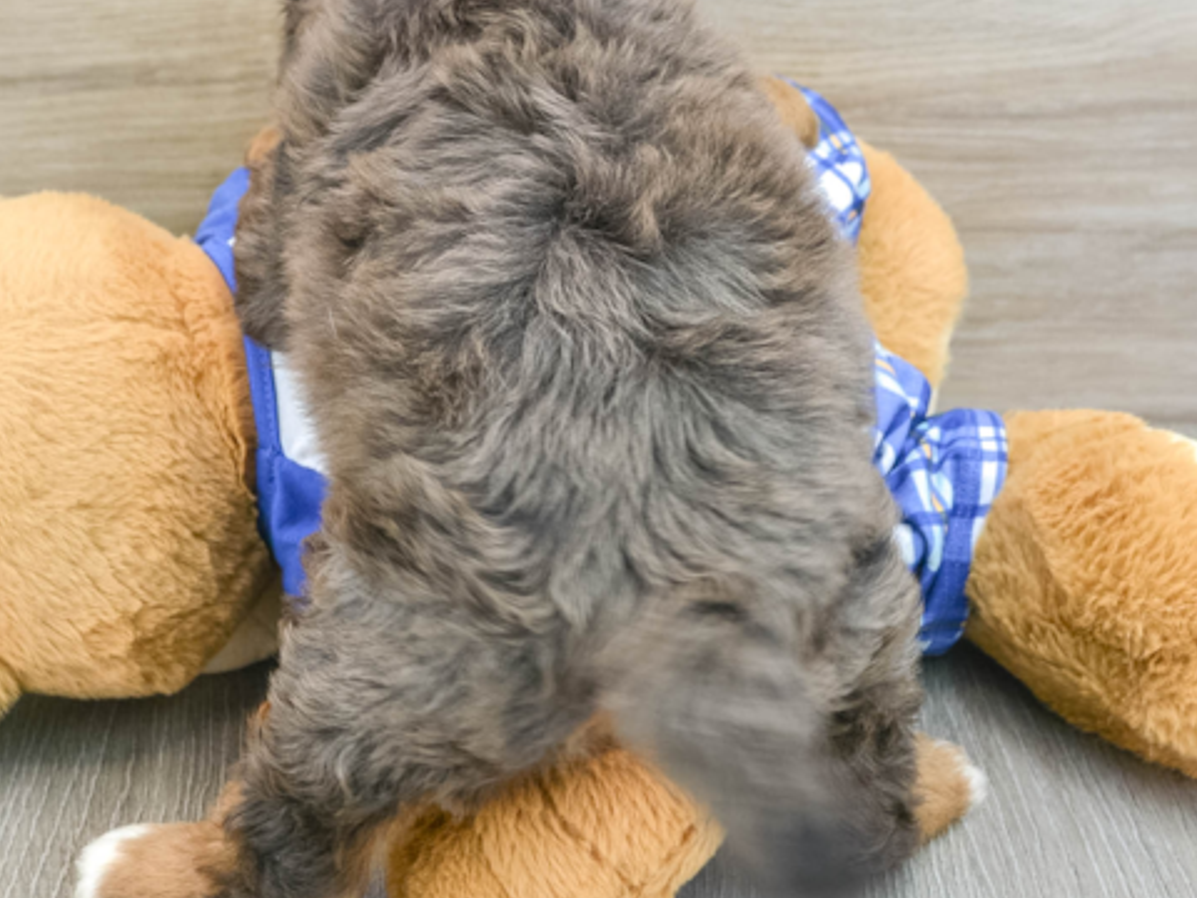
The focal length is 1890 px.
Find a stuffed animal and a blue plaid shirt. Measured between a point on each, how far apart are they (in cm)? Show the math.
Stuffed animal: at (153, 572), depth ≈ 58.6 cm
Blue plaid shirt: at (906, 422), depth ≈ 60.5 cm
Gap in the image plane ≈ 24.1 cm
Depth gap = 60.5 - 58.6 = 1.9 cm
Total distance = √(gap in the image plane² + depth gap²) = √(24.1² + 1.9²) = 24.2 cm
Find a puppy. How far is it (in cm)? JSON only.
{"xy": [549, 440], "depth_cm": 45.9}
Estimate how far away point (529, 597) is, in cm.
45.5
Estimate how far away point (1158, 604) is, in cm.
59.7
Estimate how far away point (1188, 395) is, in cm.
80.0
